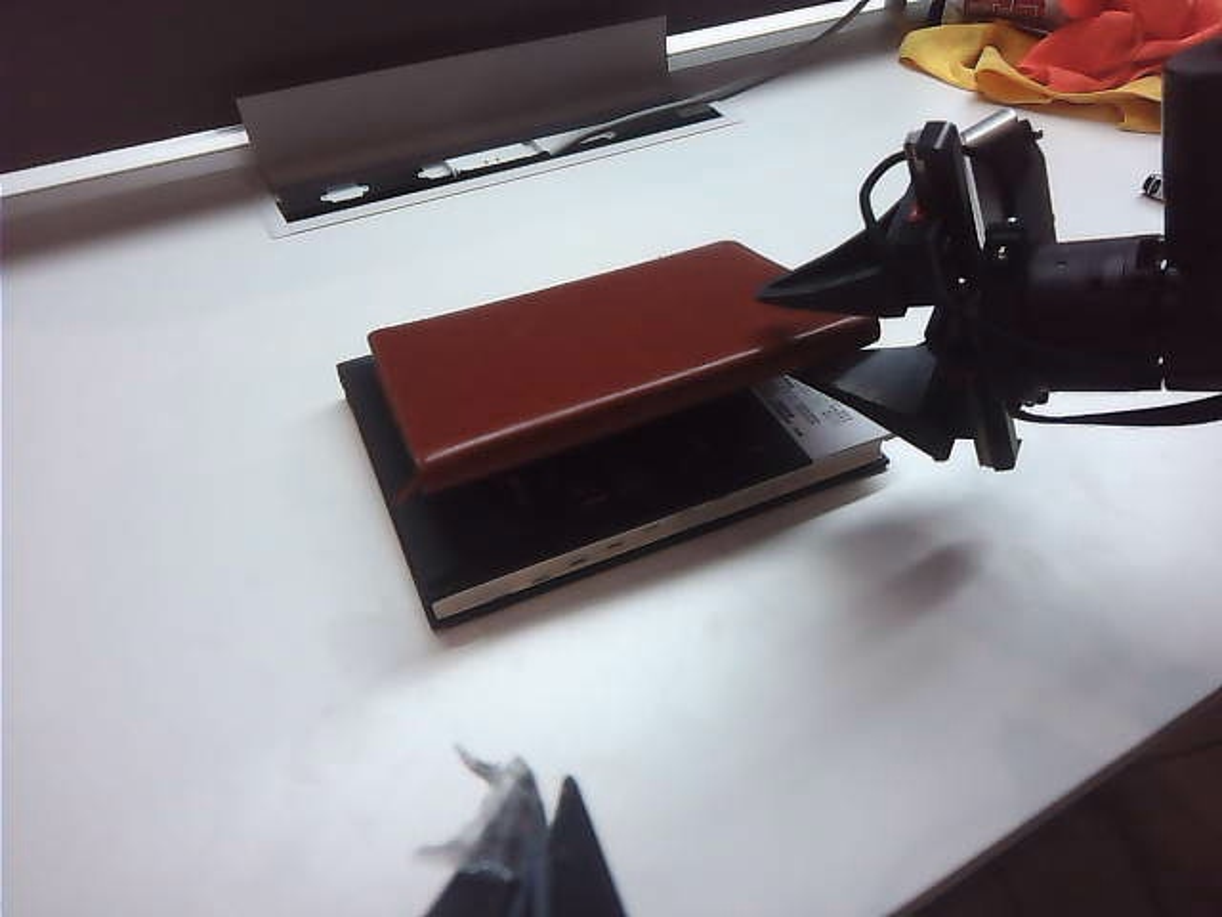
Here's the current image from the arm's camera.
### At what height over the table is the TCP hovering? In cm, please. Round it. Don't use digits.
twenty-three centimetres

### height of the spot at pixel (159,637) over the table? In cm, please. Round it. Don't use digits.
zero centimetres

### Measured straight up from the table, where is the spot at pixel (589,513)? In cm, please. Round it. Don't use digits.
two centimetres

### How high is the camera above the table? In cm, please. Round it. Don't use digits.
thirty-two centimetres

